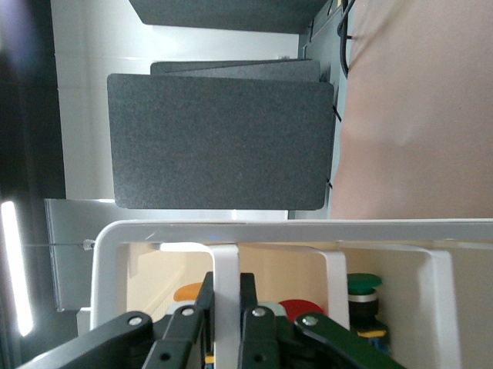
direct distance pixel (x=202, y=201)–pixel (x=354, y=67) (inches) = 88.2
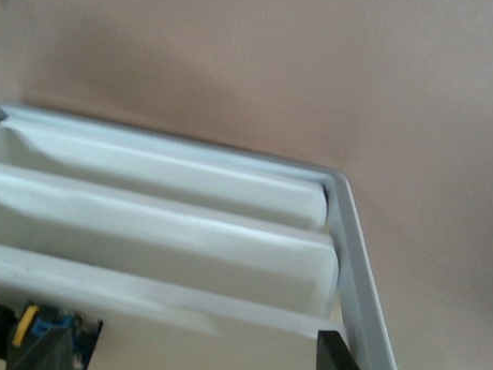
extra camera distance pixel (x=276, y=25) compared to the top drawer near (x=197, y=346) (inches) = 2.5
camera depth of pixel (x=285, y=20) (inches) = 10.7
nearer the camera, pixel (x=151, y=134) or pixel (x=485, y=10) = pixel (x=485, y=10)
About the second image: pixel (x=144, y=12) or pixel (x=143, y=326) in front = pixel (x=143, y=326)
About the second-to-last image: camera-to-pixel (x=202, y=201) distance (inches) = 105.2
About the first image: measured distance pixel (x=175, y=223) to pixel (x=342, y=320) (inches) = 4.5
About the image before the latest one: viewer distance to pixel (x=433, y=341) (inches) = 7.3
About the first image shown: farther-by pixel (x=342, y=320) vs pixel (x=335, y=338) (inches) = 2.9
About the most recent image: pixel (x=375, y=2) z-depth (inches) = 10.3
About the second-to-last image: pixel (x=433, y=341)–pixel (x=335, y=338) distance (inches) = 5.1
